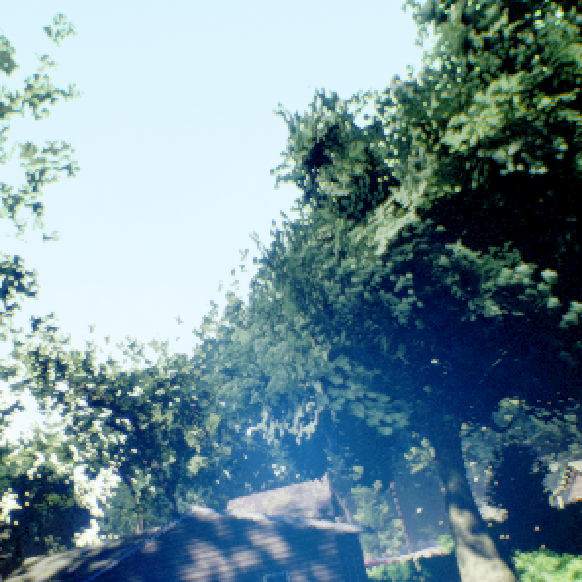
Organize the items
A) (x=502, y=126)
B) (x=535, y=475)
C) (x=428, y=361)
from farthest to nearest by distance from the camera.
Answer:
(x=535, y=475) > (x=428, y=361) > (x=502, y=126)

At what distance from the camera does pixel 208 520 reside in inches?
942

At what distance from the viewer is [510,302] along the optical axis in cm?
2371

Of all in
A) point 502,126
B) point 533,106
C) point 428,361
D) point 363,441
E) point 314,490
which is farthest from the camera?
point 314,490

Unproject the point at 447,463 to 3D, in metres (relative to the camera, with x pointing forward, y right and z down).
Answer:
(31.77, 8.05, 9.05)

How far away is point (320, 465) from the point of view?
3745 centimetres

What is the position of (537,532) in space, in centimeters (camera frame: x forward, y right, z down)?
(4422, 1790, 1768)

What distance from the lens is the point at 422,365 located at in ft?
94.9

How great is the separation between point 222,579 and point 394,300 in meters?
12.6

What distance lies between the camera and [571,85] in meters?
29.0

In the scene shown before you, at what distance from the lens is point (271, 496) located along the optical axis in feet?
215

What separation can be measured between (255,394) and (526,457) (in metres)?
24.9

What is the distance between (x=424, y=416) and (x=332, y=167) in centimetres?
1208

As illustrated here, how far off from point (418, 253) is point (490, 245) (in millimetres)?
2806

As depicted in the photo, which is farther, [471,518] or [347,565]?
[471,518]

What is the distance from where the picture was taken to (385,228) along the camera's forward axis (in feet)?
82.5

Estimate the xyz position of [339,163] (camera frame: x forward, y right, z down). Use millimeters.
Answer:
(30928, 2191, -5601)

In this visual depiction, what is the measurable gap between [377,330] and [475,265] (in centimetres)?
807

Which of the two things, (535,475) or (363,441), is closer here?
(363,441)

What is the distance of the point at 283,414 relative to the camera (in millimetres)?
32608

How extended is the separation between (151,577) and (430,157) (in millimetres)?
19444

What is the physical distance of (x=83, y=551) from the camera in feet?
92.5

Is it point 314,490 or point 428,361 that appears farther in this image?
point 314,490
